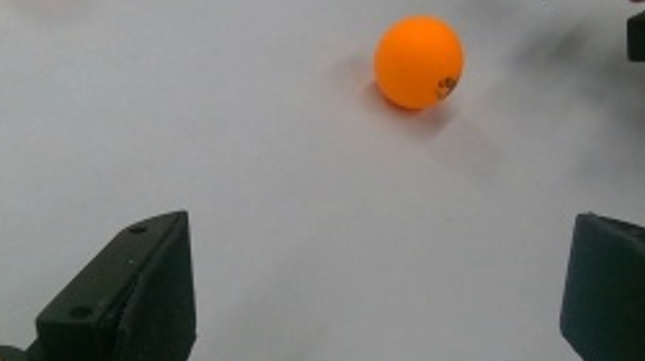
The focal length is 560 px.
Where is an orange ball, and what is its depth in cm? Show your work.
Pixel: (419, 50)
Edges: (419, 16), (419, 109)
Apparent span = 109 - 16 = 93 px
Real span ≈ 4.0 cm
Depth = focal length * real span / apparent span = 560 * 4.0 / 93 = 24.1 cm
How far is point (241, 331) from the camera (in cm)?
17.3
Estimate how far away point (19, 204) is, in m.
0.178
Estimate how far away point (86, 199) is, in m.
0.186
